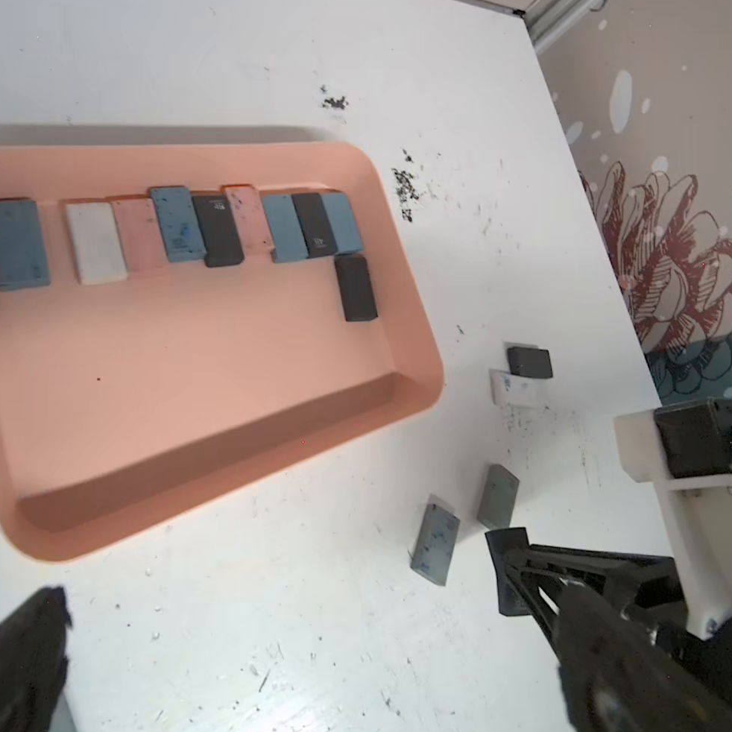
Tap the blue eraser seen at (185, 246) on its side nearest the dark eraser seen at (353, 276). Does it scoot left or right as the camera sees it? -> left
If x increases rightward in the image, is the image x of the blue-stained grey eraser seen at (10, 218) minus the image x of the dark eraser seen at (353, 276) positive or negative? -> negative
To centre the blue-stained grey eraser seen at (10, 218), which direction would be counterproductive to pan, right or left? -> right
